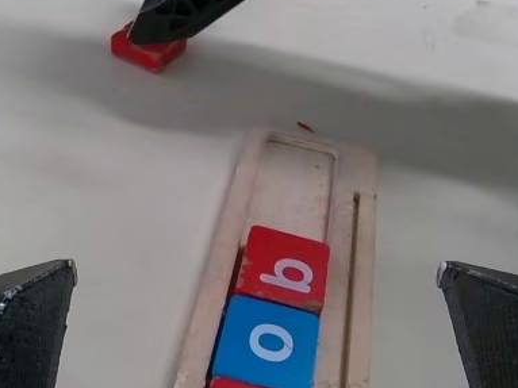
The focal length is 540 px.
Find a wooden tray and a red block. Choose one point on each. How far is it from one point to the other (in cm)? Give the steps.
Wooden tray: at (357, 361), depth ≈ 16.6 cm
Red block: at (146, 47), depth ≈ 26.6 cm
Gap in the image plane ≈ 15.5 cm
Depth gap = 26.6 - 16.6 = 10.0 cm
Straight-line distance = √(gap in the image plane² + depth gap²) = √(15.5² + 10.0²) = 18.4 cm
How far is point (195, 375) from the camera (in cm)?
15.6
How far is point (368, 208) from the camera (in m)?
0.21
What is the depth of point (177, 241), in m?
0.20
